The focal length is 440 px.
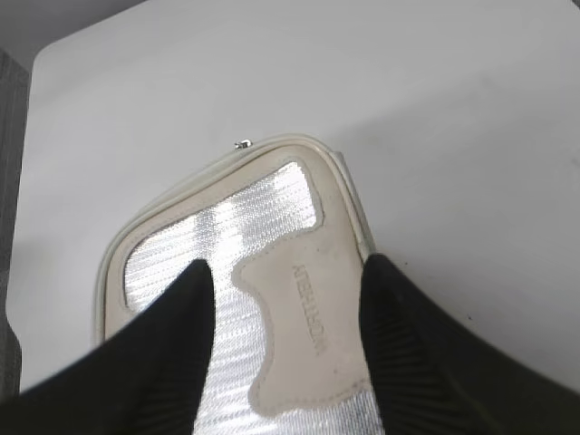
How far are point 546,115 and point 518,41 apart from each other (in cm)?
8.4

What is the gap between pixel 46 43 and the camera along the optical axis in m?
0.67

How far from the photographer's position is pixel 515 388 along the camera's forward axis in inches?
2.53

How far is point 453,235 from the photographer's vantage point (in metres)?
0.35

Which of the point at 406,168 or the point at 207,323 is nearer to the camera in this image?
the point at 207,323

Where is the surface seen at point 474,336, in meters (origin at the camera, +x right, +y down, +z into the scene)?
(0.033, 0.025, 0.081)

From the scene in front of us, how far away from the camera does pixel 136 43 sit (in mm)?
583

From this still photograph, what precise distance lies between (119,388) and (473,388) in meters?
0.05

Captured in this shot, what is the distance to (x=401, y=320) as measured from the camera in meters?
0.09

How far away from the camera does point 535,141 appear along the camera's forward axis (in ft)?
1.18

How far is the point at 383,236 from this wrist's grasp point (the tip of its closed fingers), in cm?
25.3

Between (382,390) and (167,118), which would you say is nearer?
(382,390)

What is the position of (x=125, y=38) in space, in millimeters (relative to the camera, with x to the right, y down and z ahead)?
(-221, -216, 596)

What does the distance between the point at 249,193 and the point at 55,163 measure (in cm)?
37.2

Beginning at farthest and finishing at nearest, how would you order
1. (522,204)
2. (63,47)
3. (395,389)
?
1. (63,47)
2. (522,204)
3. (395,389)

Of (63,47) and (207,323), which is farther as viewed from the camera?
(63,47)

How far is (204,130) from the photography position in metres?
0.47

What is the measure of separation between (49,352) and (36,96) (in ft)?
1.21

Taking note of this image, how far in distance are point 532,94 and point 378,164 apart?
0.14 metres

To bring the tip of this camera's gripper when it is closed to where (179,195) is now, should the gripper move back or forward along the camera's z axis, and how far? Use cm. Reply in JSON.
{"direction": "forward", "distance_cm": 15.3}

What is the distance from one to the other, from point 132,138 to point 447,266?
36.1cm

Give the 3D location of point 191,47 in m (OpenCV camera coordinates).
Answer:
(-0.121, -0.186, 0.540)

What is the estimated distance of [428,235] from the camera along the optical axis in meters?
0.35

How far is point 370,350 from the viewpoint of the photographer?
111 mm

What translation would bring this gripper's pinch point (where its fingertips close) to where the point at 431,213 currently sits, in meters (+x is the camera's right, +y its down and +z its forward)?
(0.114, -0.015, 0.238)

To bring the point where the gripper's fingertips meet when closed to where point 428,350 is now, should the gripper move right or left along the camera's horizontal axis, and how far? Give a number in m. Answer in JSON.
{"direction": "right", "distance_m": 0.024}

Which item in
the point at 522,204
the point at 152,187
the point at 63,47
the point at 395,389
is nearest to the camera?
the point at 395,389
